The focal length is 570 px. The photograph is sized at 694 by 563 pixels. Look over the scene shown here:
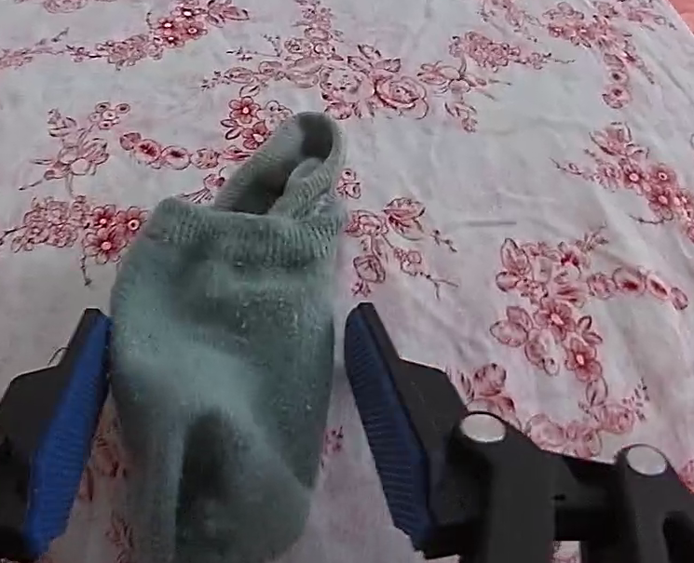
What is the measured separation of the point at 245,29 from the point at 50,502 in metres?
0.17

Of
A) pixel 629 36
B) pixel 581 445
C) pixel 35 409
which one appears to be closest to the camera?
pixel 35 409

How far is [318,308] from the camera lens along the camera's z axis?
118 millimetres

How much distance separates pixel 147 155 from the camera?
0.521 feet

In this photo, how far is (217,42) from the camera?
18.6 centimetres

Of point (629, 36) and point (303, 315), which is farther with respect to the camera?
point (629, 36)

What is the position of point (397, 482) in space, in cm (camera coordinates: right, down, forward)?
(0.9, 3.2, 8.9)

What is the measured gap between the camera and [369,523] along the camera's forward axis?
0.12 m

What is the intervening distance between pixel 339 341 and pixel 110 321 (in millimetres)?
52

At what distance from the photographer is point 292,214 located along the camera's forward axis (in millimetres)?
125

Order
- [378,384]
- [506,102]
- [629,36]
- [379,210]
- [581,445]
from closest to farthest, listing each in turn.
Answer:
[378,384] → [581,445] → [379,210] → [506,102] → [629,36]

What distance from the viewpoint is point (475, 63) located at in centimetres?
18.6

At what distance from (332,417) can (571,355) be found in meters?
0.06

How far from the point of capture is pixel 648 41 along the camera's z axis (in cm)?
20.1

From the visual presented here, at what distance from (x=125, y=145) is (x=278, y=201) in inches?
2.56

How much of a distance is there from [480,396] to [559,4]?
169mm

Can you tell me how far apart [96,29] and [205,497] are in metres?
0.18

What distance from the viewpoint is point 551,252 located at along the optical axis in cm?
15.1

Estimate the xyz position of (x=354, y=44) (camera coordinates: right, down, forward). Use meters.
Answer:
(0.004, -0.081, 0.188)

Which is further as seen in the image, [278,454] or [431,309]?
[431,309]

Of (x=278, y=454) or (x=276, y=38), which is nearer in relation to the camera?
(x=278, y=454)

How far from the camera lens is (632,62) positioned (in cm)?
19.3

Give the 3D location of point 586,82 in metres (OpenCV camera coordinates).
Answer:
(0.089, -0.066, 0.185)
